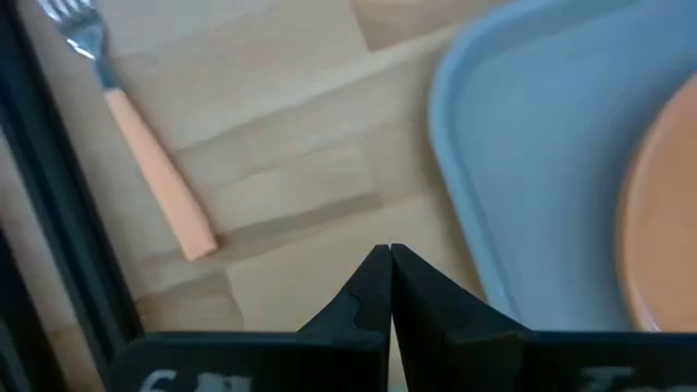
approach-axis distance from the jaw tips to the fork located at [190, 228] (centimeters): 9.1
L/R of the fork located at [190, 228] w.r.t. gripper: left
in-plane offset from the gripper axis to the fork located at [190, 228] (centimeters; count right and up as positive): (-10.5, -3.1)
